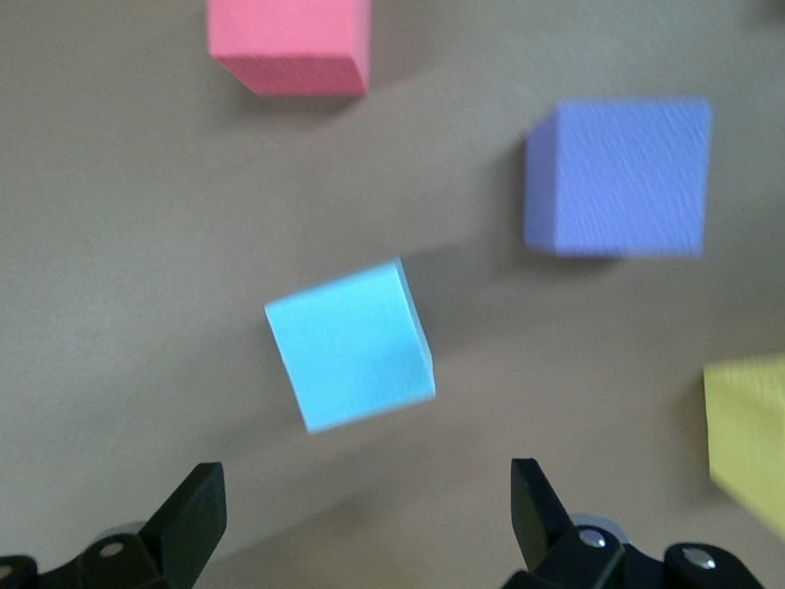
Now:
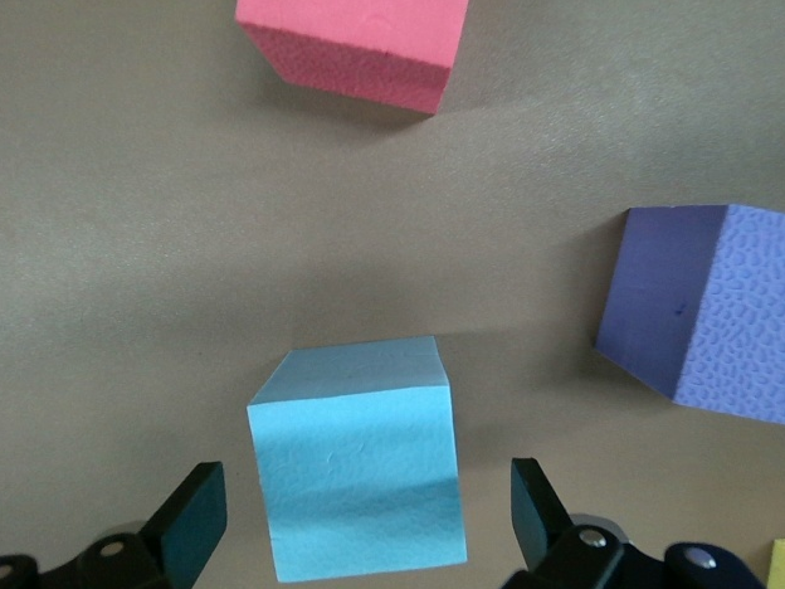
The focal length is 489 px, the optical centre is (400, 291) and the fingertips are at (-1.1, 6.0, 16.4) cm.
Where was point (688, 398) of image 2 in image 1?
[564, 240]
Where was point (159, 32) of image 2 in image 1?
[163, 78]
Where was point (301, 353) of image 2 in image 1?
[304, 286]
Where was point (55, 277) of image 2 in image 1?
[122, 268]
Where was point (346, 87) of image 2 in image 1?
[298, 88]
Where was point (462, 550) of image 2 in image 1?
[431, 389]
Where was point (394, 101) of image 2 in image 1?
[333, 90]
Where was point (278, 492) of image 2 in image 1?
[296, 364]
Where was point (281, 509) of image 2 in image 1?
[300, 377]
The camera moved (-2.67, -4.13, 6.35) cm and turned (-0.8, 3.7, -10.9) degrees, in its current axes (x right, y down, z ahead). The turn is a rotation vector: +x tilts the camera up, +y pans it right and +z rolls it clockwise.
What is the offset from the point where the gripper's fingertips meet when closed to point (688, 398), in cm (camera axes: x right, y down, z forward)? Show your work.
In image 1: (564, 240)
Lens distortion: small
Without the rotation = (564, 240) rotated by (0.8, -3.7, 10.9) degrees = (537, 263)
Shift in x = 537 - 688 = -151 px
Pixels from centre = 537 - 400 = 137 px
Depth = (focal length × move right - pixels from centre × move ahead) / shift = (489 × (-2.67) - 137 × 6.35) / (-151) = (-1305.63 - 869.95) / (-151) = -2175.58 / (-151) = 14.4 cm
Right of the camera = (x - centre x) × depth / focal length = (688 - 400) × 14.4 / 489 = 8.5 cm
Down from the camera = (y - centre y) × depth / focal length = (398 - 291) × 14.4 / 489 = 3.2 cm
From the fingertips = (right, down, depth) - fingertips = (8.5, 3.2, 14.4) - (-1.1, 6.0, 16.4) = (9.6, -2.8, -2.0) cm
If I closed now, would that point be between the fingertips? no
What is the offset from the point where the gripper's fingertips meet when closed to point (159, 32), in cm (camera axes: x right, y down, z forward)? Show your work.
In image 1: (163, 78)
Lens distortion: small, but the shift is too small to rely on once the turn is undone
Depth by eye ≈ 18.1 cm
Right of the camera ≈ -9.1 cm
Down from the camera ≈ -9.7 cm
From the fingertips = (right, down, depth) - fingertips = (-9.1, -9.7, 18.1) - (-1.1, 6.0, 16.4) = (-8.0, -15.7, 1.7) cm
If I closed now, would that point be between the fingertips? no
